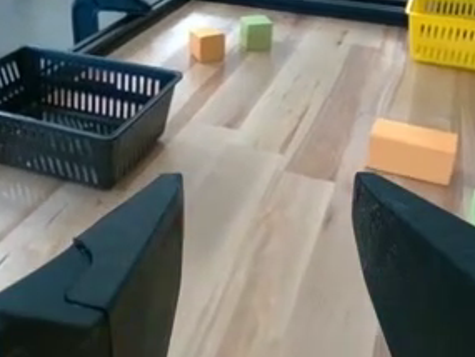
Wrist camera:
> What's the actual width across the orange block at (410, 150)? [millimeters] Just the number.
36
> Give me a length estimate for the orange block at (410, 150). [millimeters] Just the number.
58
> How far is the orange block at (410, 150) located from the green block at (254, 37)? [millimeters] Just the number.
272
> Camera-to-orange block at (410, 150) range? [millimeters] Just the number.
390
